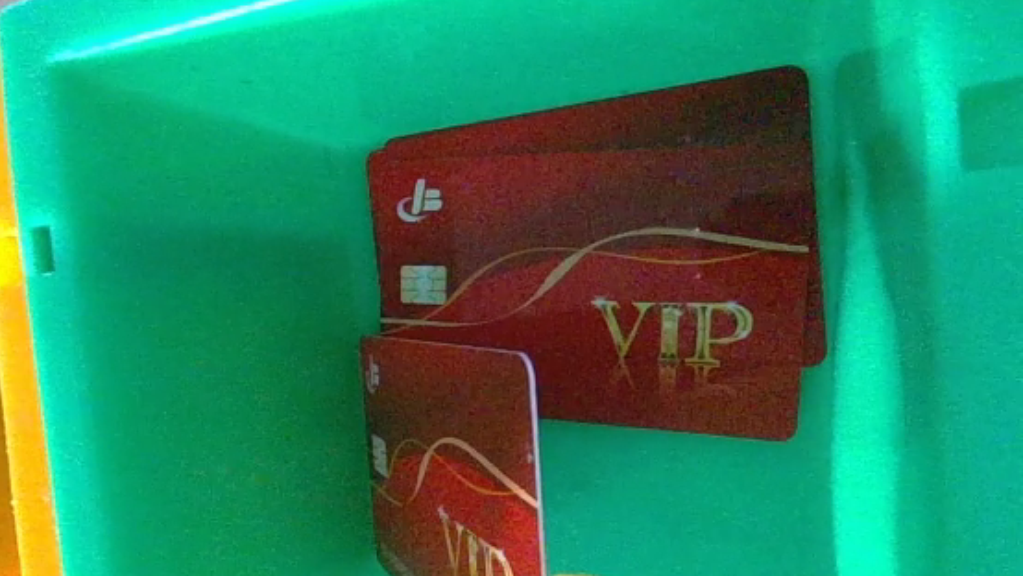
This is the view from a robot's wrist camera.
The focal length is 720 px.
<question>how wide would u say the thin credit card at [643, 270] is
Give it in meters.</question>
<answer>0.053</answer>
<question>how far is it the red VIP card at [451, 408] to the green bin at [204, 91]
Give it in meters.</question>
<answer>0.066</answer>
<question>What's the z-distance of the thin credit card at [643, 270] from the camera in meters?</question>
<answer>0.138</answer>
<question>What is the maximum extent of the thin credit card at [643, 270] in meters?</question>
<answer>0.084</answer>
